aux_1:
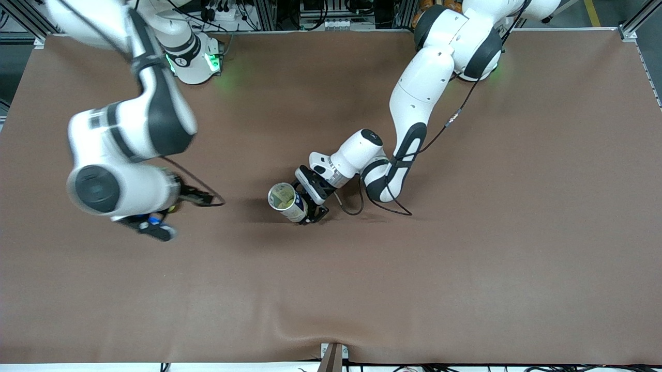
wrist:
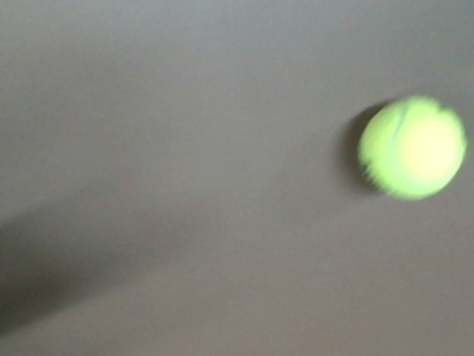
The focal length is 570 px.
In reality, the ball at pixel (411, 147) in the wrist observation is 7 cm wide.
